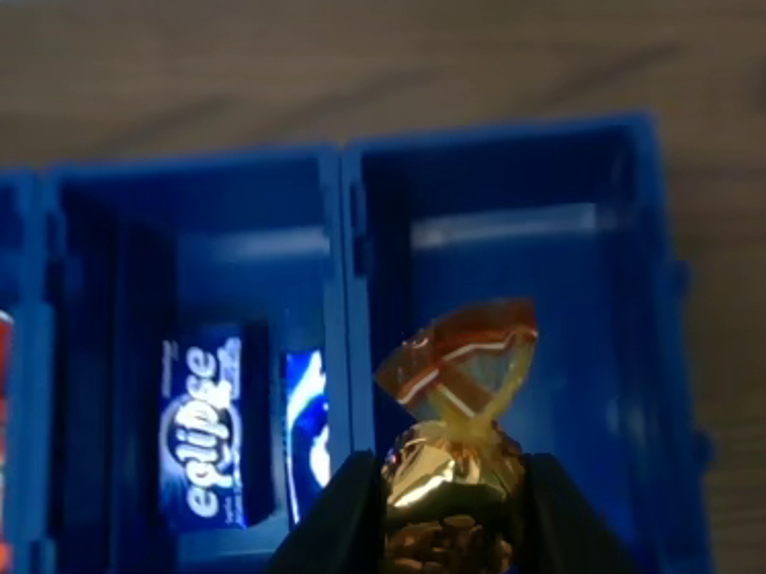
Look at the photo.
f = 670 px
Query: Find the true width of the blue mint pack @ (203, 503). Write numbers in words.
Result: Thirty-one millimetres
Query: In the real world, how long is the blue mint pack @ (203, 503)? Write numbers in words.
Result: Seventy-five millimetres
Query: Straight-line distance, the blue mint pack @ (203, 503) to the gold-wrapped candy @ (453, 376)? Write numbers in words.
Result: Two hundred seven millimetres
